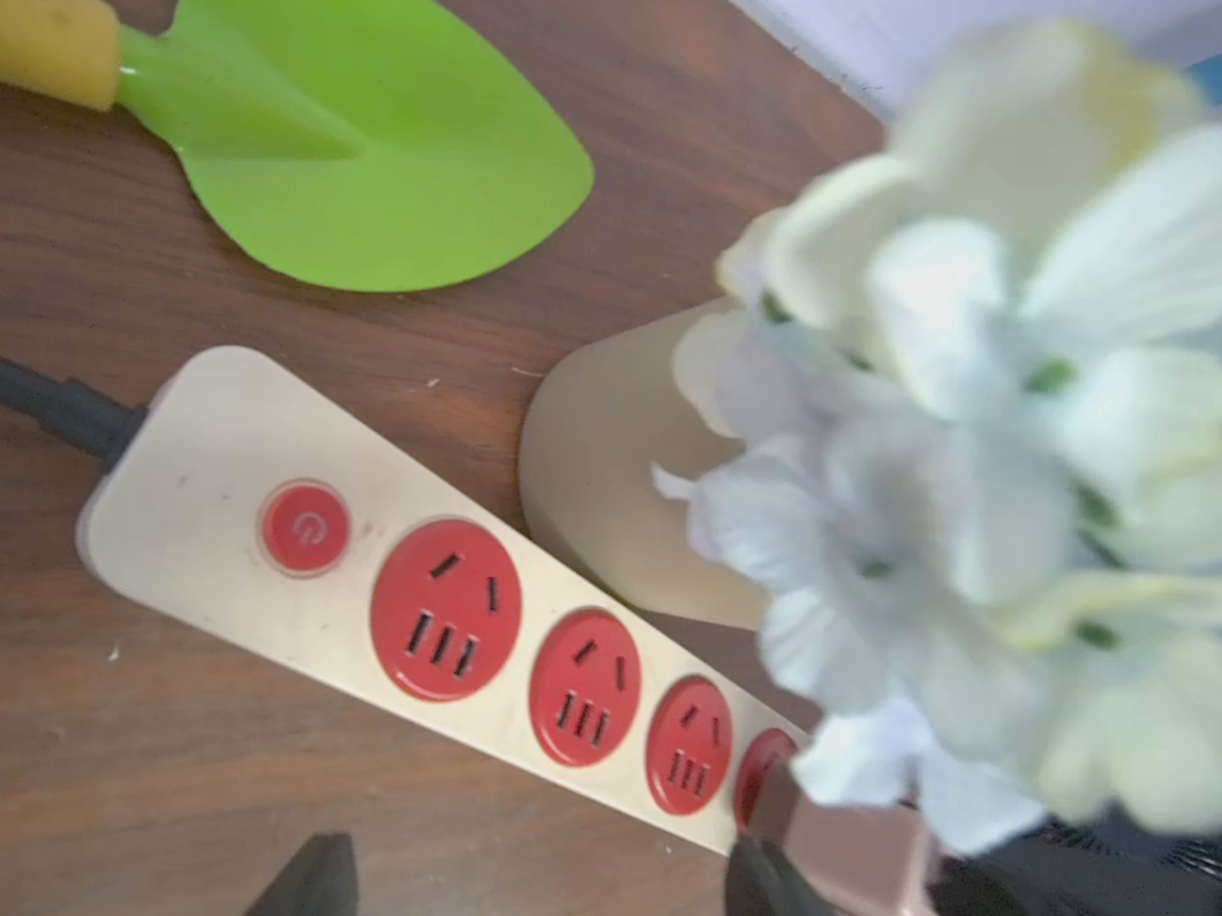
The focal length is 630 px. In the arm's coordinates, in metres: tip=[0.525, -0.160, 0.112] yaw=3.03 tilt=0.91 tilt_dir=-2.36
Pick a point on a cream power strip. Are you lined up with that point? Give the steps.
Cream power strip: pixel (262, 521)
Going straight down, the gripper lands at: (330, 745)
Offset right in the image ≈ -0.027 m
Offset up in the image ≈ 0.047 m
Image right, in the arm's axes = (cos(yaw), sin(yaw)) = (cos(3.03), sin(3.03)) = (-0.994, 0.111)
Image up, in the arm's axes = (-sin(yaw), cos(yaw)) = (-0.111, -0.994)
Move = offset right × image right + offset up × image up = -0.027 × (-0.994, 0.111) + 0.047 × (-0.111, -0.994) = (0.022, -0.050) m
Target = tip + move = (0.525, -0.160) + (0.022, -0.050) = (0.547, -0.210) m
Length of the move = √(0.022² + (-0.050)²) = 0.055 m
Lined up (within 0.02 m)? 0.055 ≥ 0.02, so no
